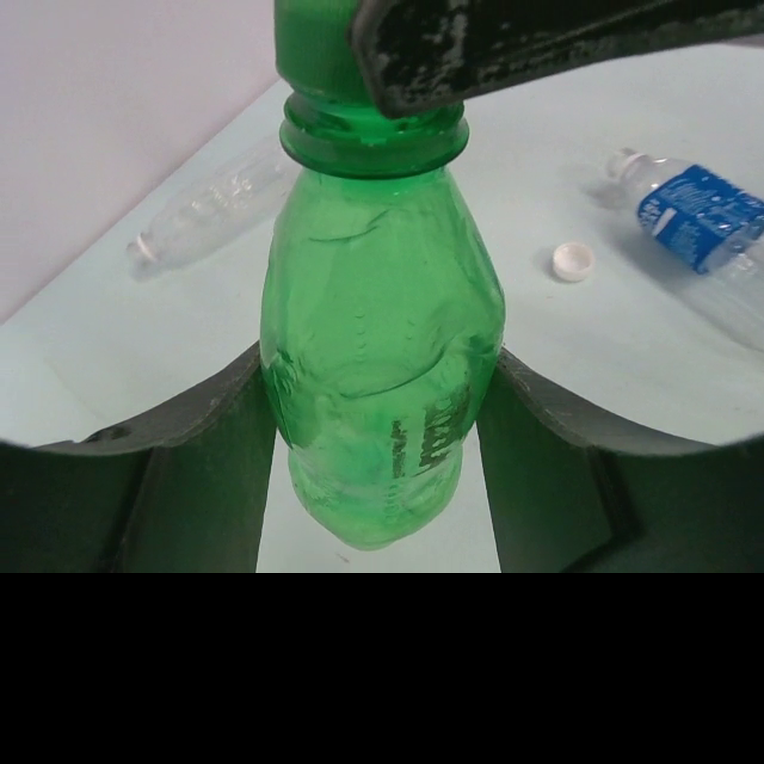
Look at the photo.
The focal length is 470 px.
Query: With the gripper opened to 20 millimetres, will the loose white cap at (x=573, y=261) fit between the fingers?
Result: No.
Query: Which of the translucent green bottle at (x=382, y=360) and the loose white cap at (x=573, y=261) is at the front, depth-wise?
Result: The translucent green bottle.
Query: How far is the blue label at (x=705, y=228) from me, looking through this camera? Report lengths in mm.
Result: 322 millimetres.
